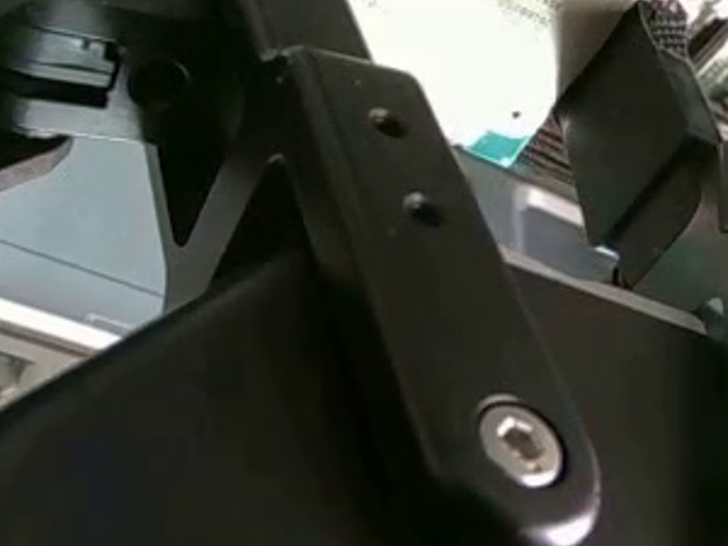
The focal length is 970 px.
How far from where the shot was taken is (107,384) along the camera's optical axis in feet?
0.23

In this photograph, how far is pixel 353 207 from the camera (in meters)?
0.08

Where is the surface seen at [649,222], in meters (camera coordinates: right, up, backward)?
(0.041, 0.007, -0.136)

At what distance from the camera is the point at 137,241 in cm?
40.1

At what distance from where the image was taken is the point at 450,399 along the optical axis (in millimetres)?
70

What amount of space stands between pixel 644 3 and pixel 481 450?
10.1cm

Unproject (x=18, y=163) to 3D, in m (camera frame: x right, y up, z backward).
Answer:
(-0.040, 0.013, -0.118)

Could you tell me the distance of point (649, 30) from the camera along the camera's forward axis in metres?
0.14

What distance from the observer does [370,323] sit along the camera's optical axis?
0.07 metres

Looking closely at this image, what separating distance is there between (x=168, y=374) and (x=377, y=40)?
9.0 cm

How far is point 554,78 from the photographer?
0.505 ft

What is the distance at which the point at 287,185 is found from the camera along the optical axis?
0.306ft

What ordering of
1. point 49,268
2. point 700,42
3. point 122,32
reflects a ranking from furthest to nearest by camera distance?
point 49,268 > point 700,42 > point 122,32

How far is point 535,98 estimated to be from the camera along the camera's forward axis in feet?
0.51

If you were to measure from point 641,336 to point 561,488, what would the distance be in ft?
0.11

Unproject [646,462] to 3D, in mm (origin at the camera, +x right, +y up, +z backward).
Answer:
(25, -17, -83)

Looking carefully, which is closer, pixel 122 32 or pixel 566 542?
pixel 566 542

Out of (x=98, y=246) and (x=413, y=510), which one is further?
(x=98, y=246)

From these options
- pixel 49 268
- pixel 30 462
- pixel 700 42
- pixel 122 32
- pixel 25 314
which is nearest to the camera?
pixel 30 462

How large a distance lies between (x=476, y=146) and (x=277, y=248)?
0.08 m

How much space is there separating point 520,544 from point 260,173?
0.157ft

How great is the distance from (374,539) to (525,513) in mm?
11
